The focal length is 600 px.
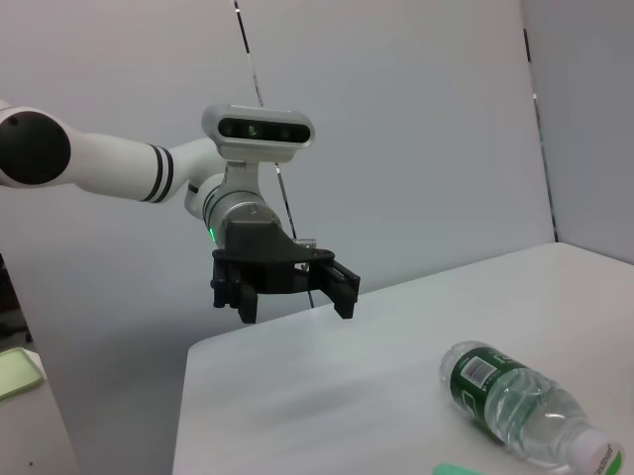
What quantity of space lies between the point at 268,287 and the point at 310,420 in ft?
0.576

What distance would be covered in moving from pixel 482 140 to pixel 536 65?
0.127 metres

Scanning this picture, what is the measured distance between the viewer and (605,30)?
28.21 inches

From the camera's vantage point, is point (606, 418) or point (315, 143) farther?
point (315, 143)

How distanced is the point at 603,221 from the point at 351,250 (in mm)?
357

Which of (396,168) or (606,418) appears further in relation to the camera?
(396,168)

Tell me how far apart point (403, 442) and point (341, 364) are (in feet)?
0.619

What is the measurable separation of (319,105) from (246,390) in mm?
417

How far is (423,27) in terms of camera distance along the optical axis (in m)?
0.864

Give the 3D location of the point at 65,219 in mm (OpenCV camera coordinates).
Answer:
(-363, -28, 852)

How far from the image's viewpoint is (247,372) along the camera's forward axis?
2.416 feet

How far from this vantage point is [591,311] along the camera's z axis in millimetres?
688

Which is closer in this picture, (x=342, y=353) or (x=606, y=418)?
(x=606, y=418)

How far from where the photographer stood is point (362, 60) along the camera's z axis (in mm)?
863

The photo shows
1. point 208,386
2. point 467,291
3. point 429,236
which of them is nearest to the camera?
point 208,386

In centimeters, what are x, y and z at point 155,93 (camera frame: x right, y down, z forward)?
(-23.3, -20.1, 83.5)

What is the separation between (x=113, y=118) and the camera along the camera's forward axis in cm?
83.5

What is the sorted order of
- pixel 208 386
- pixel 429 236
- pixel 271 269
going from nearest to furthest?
pixel 271 269 → pixel 208 386 → pixel 429 236

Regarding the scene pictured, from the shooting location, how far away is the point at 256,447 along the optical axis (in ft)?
1.848

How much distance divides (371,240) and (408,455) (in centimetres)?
46.3

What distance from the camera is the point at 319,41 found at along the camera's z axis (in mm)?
850

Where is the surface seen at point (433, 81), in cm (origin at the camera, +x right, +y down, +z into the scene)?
(16.0, -23.1, 88.2)

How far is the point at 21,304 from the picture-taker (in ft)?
2.857
